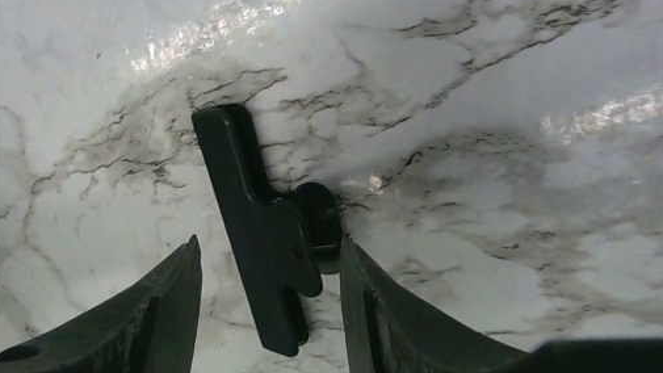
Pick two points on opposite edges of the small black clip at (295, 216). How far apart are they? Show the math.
Physical span ≈ 4.3 cm
Edge pixels: (229, 238), (336, 204)
Span in pixels = sqrt((336 - 229)^2 + (238 - 204)^2) = 112 px
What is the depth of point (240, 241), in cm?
19.3
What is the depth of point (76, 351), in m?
0.076
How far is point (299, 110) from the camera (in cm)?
17.5
